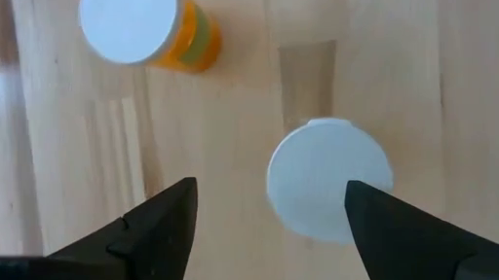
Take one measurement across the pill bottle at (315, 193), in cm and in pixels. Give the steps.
Physical size: about 4.4 cm
Endpoints: (289, 228), (362, 131)
Size in the image = sqrt((362 - 289)^2 + (228 - 131)^2) = 121 px
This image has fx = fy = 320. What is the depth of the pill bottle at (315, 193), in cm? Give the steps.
Distance = focal length * physical size / size in the image = 320 * 4.4 / 121 = 11.6 cm
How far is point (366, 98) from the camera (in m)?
0.171
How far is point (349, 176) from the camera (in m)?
0.111
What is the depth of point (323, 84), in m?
0.175
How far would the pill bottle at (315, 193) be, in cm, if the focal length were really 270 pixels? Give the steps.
Distance = focal length * physical size / size in the image = 270 * 4.4 / 121 = 9.8 cm
